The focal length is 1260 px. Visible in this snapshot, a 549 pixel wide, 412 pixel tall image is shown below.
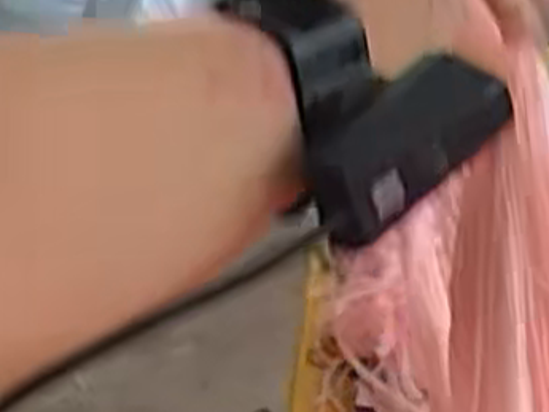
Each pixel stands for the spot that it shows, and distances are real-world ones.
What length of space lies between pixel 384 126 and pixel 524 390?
90 millimetres

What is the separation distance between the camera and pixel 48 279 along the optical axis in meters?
0.384

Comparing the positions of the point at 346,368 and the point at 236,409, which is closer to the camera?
the point at 346,368

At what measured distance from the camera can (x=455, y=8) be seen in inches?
18.33

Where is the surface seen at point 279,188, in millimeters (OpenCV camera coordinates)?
(2, -5, 382)

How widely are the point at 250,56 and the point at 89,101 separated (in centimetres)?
5.3

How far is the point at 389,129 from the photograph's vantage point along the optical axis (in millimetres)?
377

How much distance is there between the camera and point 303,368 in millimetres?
661

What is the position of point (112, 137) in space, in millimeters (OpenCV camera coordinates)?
(-44, -19, 354)

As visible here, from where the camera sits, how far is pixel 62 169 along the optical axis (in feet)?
1.179

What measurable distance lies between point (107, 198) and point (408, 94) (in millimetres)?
94

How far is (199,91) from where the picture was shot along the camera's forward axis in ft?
1.188

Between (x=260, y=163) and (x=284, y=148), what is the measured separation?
0.039 feet

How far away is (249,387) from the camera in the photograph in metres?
1.772

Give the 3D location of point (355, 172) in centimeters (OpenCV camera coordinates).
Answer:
(2.4, -1.0, 37.8)

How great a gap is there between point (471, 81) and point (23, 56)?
0.130 metres

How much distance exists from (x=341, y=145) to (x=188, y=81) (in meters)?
0.049

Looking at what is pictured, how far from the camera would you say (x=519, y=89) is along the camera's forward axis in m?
0.475

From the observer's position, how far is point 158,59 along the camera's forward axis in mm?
355
